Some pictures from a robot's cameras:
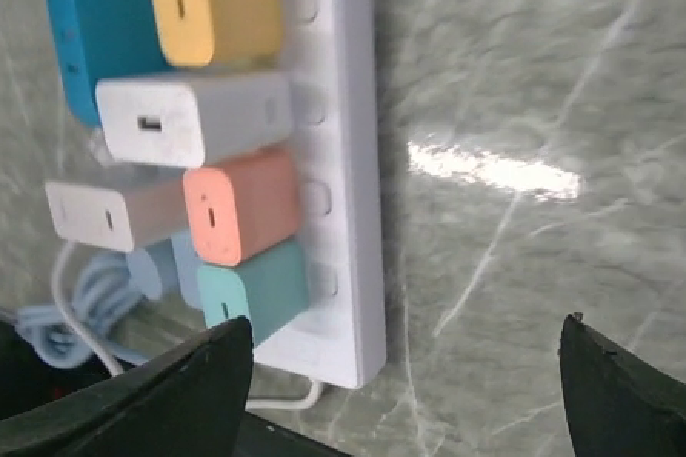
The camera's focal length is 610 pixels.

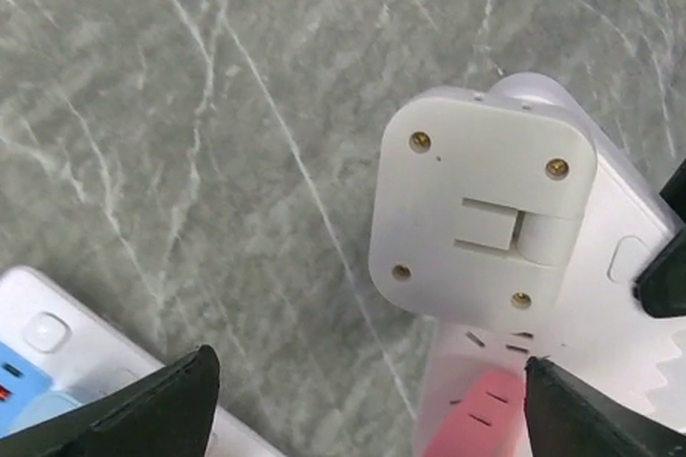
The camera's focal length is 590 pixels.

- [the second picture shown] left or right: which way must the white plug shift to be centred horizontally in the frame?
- left
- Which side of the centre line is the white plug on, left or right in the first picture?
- left
